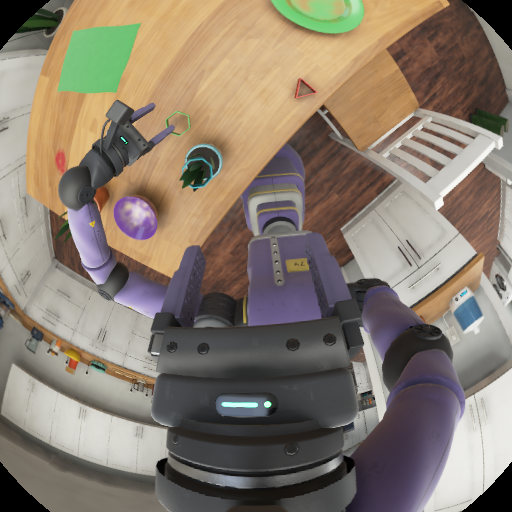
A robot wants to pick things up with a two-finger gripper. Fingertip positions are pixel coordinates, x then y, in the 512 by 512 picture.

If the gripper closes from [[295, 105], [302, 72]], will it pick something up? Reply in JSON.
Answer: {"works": true}

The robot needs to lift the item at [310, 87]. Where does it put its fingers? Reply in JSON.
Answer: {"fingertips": [[292, 81], [318, 94]]}

